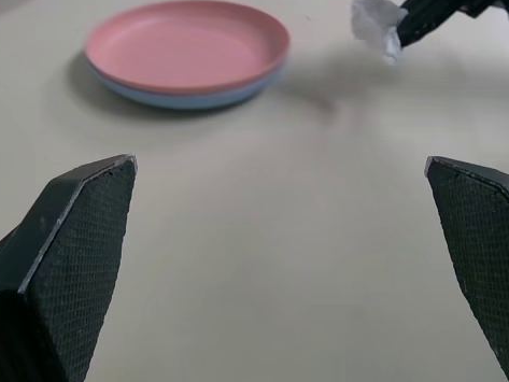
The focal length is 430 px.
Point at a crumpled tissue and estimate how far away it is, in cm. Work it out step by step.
Position in the image: (373, 24)
Opposite edges: (352, 5), (399, 36)
Size in the image = sqrt((399 - 352)^2 + (36 - 5)^2) = 56 px
Real size ≈ 4.6 cm
Depth = focal length * real size / size in the image = 430 * 4.6 / 56 = 35.3 cm
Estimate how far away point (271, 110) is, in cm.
34.9
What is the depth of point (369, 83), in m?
0.39
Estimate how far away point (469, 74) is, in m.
0.42
